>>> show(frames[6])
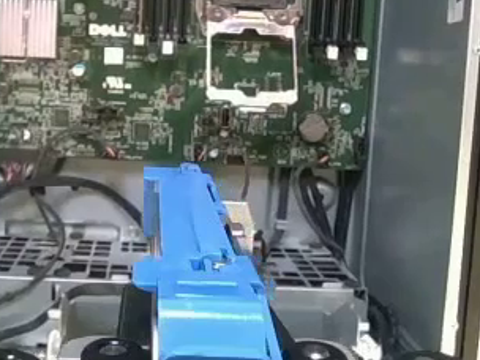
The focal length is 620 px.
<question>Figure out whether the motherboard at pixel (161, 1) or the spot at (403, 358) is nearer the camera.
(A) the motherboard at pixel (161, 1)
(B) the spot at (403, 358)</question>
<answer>(B)</answer>
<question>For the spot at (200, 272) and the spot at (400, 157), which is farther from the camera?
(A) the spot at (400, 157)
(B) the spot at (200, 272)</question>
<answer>(A)</answer>
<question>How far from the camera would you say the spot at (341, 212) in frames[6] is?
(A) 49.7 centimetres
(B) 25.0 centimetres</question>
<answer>(A)</answer>
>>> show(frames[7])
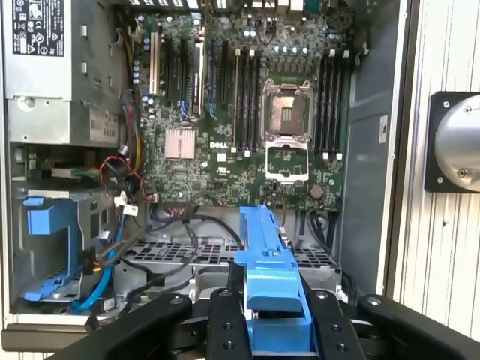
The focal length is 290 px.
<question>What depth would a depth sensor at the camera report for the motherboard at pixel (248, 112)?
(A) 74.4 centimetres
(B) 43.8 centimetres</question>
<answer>(B)</answer>
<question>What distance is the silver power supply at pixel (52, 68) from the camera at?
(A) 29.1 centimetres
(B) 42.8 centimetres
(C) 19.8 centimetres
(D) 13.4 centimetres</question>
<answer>(A)</answer>
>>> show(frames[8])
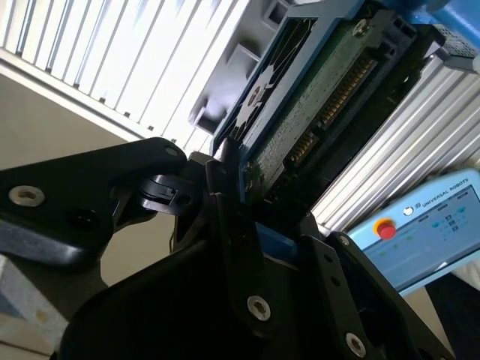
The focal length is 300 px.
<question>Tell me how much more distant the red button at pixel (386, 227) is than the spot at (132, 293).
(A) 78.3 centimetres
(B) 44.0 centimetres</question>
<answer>(B)</answer>
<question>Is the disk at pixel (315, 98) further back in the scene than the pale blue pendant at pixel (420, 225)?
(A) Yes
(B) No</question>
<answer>(B)</answer>
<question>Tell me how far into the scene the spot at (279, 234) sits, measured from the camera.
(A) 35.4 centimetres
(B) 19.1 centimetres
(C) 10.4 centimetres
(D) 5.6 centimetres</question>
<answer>(C)</answer>
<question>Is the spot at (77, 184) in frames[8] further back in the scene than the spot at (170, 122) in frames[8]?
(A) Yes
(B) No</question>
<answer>(B)</answer>
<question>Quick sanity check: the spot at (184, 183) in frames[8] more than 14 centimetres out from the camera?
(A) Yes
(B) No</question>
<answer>(B)</answer>
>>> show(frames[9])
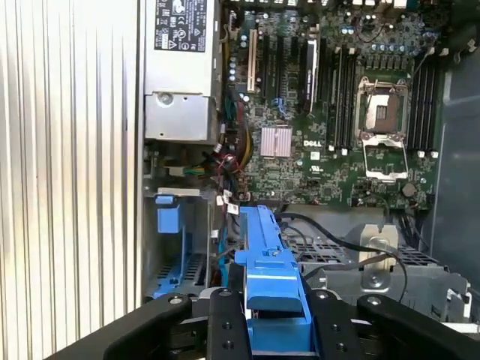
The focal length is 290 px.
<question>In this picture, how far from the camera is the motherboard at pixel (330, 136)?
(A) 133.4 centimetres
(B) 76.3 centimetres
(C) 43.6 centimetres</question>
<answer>(C)</answer>
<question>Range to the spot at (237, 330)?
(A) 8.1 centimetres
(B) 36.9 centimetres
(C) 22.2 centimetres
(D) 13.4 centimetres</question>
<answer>(A)</answer>
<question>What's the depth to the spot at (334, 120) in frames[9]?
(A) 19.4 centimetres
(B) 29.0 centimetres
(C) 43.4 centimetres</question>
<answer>(C)</answer>
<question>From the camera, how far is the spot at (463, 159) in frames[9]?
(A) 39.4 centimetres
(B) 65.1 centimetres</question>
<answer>(A)</answer>
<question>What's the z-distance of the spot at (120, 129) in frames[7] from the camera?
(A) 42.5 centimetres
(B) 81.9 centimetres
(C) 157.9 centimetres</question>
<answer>(A)</answer>
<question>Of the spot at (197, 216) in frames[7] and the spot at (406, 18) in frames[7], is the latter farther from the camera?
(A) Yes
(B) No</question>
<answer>(B)</answer>
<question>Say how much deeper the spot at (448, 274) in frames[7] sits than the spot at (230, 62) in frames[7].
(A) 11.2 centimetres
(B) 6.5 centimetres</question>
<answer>(B)</answer>
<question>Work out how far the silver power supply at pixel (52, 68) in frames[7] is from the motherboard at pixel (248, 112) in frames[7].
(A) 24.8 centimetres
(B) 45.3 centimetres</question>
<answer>(A)</answer>
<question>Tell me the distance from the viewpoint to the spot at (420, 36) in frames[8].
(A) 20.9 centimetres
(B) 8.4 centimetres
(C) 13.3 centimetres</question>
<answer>(B)</answer>
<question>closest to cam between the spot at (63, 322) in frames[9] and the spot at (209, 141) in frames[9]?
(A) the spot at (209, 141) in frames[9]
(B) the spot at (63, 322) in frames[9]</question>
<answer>(A)</answer>
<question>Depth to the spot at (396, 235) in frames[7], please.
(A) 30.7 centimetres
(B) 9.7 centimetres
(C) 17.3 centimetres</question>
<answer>(A)</answer>
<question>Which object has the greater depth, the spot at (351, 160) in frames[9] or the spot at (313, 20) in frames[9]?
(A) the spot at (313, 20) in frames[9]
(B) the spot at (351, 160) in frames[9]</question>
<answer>(B)</answer>
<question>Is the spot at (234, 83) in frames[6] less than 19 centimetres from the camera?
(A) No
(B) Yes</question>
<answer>(A)</answer>
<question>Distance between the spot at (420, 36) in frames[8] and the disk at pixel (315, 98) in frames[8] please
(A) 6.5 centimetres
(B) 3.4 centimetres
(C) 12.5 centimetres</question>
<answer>(B)</answer>
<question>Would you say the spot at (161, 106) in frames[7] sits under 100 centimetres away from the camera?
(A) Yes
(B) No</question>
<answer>(A)</answer>
